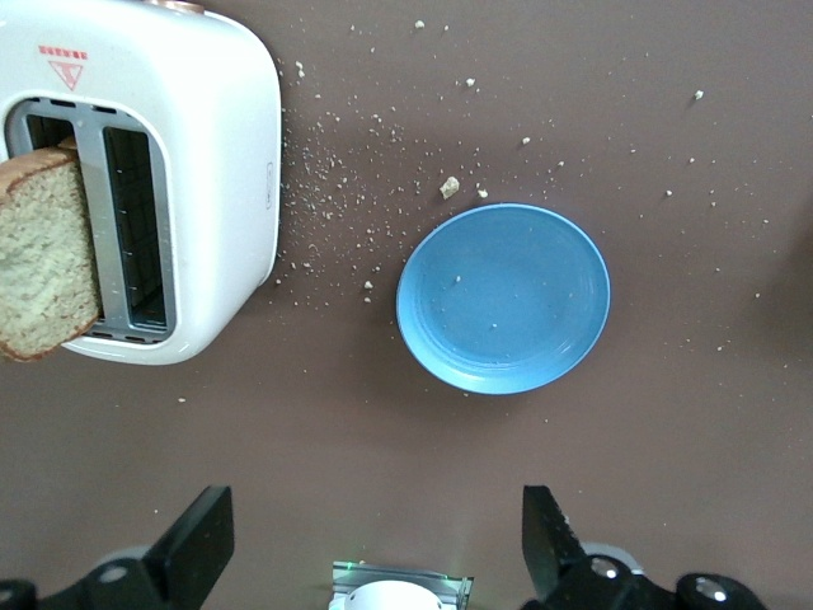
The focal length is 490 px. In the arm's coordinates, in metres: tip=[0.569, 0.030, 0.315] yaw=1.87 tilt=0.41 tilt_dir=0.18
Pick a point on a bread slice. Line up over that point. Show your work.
Bread slice: at (48, 285)
Going straight down, the gripper lands at: (414, 210)
Gap right in the image ~ -0.204 m
Gap up in the image ~ 0.016 m, after correcting for the viewing angle (in raw pixels, the point is below the landing spot)
Image right, in the arm's axes = (cos(yaw), sin(yaw)) = (cos(1.87), sin(1.87)) = (-0.295, 0.956)
Image up, in the arm's axes = (-sin(yaw), cos(yaw)) = (-0.956, -0.295)
Move = gap right * image right + gap up * image up = -0.204 * (-0.295, 0.956) + 0.016 * (-0.956, -0.295) = (0.045, -0.200) m
Goal = tip + move = (0.569, 0.030) + (0.045, -0.200) = (0.614, -0.170) m
Distance to move = sqrt(0.045**2 + (-0.200)**2) = 0.205 m
Lined up to begin with (within 0.02 m)? 0.205 >= 0.02, so no
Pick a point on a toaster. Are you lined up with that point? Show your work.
Toaster: at (161, 88)
Going straight down, the gripper lands at: (414, 210)
Gap right in the image ~ -0.126 m
Gap up in the image ~ 0.116 m
Image right, in the arm's axes = (cos(yaw), sin(yaw)) = (cos(1.87), sin(1.87)) = (-0.295, 0.956)
Image up, in the arm's axes = (-sin(yaw), cos(yaw)) = (-0.956, -0.295)
Move = gap right * image right + gap up * image up = -0.126 * (-0.295, 0.956) + 0.116 * (-0.956, -0.295) = (-0.074, -0.155) m
Goal = tip + move = (0.569, 0.030) + (-0.074, -0.155) = (0.495, -0.125) m
Distance to move = sqrt((-0.074)**2 + (-0.155)**2) = 0.172 m
Lined up (within 0.02 m)? 0.172 >= 0.02, so no
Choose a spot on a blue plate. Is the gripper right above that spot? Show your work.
Blue plate: at (503, 304)
Going straight down, the gripper lands at: (414, 210)
Gap right in the image ~ 0.085 m
Gap up in the image ~ -0.092 m
Image right, in the arm's axes = (cos(yaw), sin(yaw)) = (cos(1.87), sin(1.87)) = (-0.295, 0.956)
Image up, in the arm's axes = (-sin(yaw), cos(yaw)) = (-0.956, -0.295)
Move = gap right * image right + gap up * image up = 0.085 * (-0.295, 0.956) + (-0.092) * (-0.956, -0.295) = (0.063, 0.108) m
Goal = tip + move = (0.569, 0.030) + (0.063, 0.108) = (0.632, 0.138) m
Distance to move = sqrt(0.063**2 + 0.108**2) = 0.125 m
Lined up (within 0.02 m)? 0.125 >= 0.02, so no
